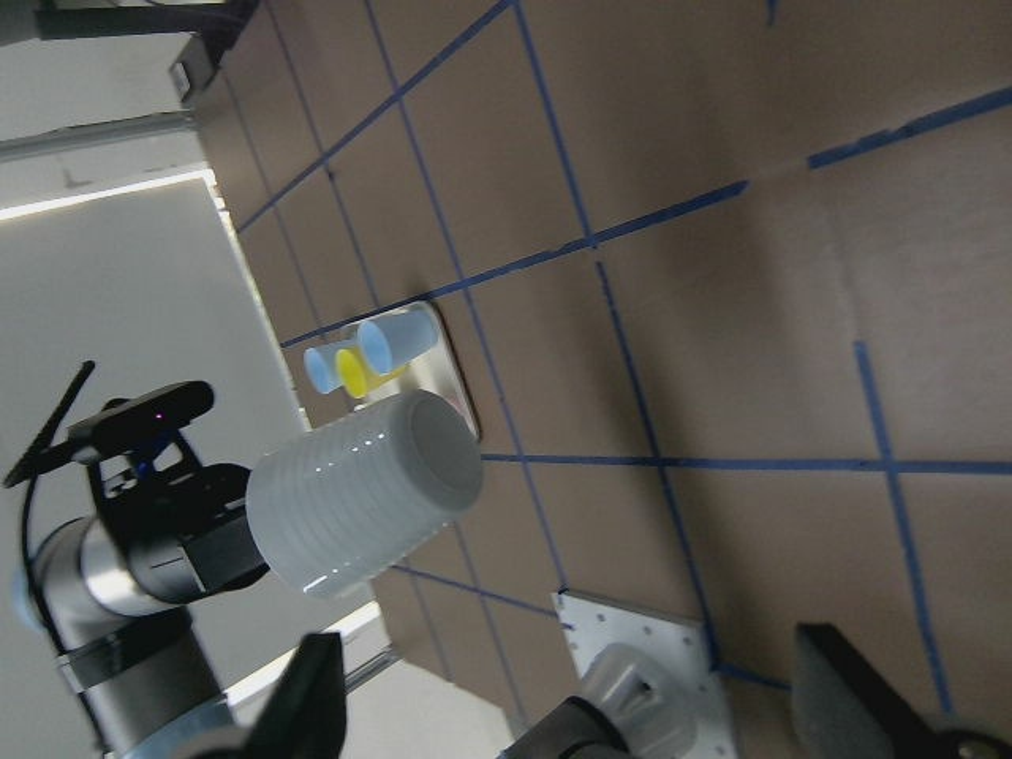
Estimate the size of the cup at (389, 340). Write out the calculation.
Real size ≈ 10.5 cm
Edges: (363, 354), (432, 319)
Size in pixels = √((432 − 363)² + (354 − 319)²) = 77 px
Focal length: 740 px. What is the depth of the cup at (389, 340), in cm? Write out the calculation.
Depth = focal length × real size ÷ size in pixels = 740 × 10.5 ÷ 77 = 100.9 cm
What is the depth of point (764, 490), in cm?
68.0
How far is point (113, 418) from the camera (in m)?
0.420
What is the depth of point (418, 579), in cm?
136.1
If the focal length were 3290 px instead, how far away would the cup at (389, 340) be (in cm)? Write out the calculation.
Depth = focal length × real size ÷ size in pixels = 3290 × 10.5 ÷ 77 = 448.6 cm
